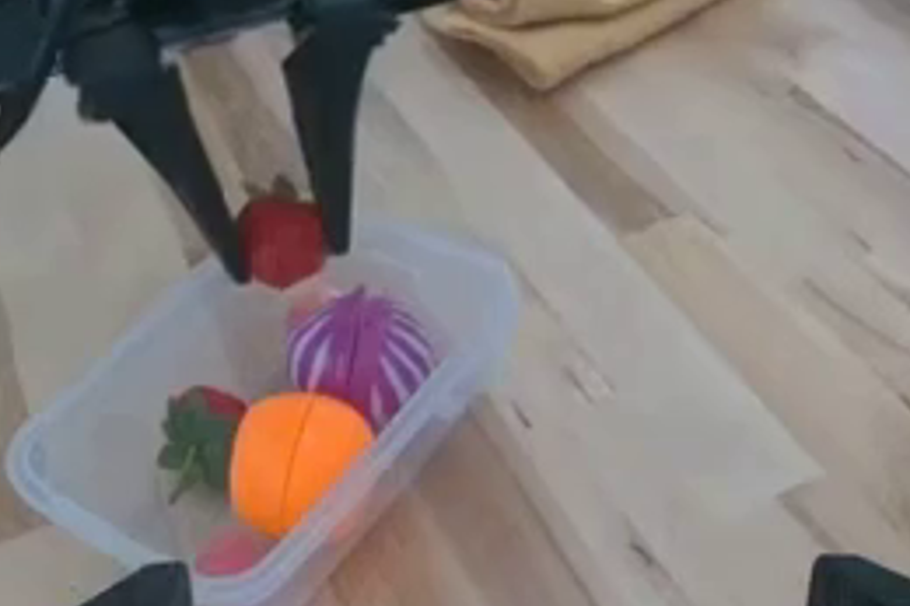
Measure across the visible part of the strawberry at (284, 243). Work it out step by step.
Physical size ≈ 3.0 cm
Edges: (267, 191), (296, 277)
Size in pixels = √((296 − 267)² + (277 − 191)²) = 91 px
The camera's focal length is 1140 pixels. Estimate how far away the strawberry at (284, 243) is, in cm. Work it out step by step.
Depth = focal length × physical size ÷ size in pixels = 1140 × 3.0 ÷ 91 = 37.6 cm
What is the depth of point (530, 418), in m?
0.441
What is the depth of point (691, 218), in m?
0.504
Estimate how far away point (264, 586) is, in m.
0.350
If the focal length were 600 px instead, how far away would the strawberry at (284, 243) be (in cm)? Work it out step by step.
Depth = focal length × physical size ÷ size in pixels = 600 × 3.0 ÷ 91 = 19.8 cm
